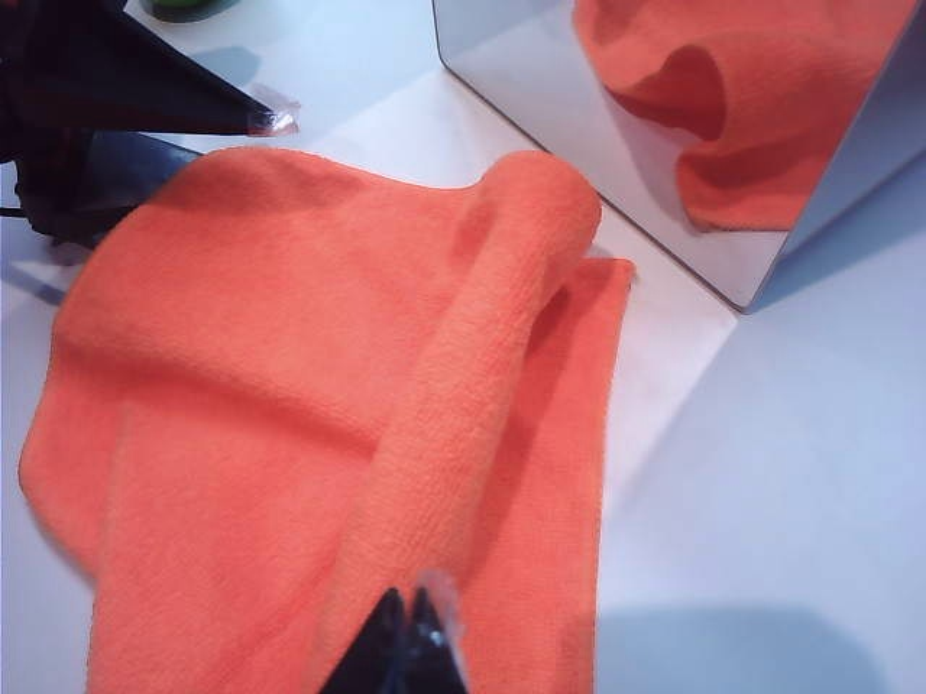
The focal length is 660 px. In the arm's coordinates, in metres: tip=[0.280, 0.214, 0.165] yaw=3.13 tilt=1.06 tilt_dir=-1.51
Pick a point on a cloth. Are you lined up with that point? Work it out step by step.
Cloth: pixel (329, 375)
Going straight down, the gripper lands at: (490, 659)
Offset right in the picture ≈ -0.061 m
Offset up in the picture ≈ 0.094 m
Picture right, in the arm's axes = (cos(yaw), sin(yaw)) = (cos(3.13), sin(3.13)) = (-1.000, 0.012)
Picture up, in the arm's axes = (-sin(yaw), cos(yaw)) = (-0.012, -1.000)
Move = offset right × picture right + offset up × picture up = -0.061 × (-1.000, 0.012) + 0.094 × (-0.012, -1.000) = (0.060, -0.095) m
Goal = tip + move = (0.280, 0.214) + (0.060, -0.095) = (0.340, 0.119) m
Distance to move = √(0.060² + (-0.095)²) = 0.112 m
Lined up (within 0.02 m)? 0.112 ≥ 0.02, so no
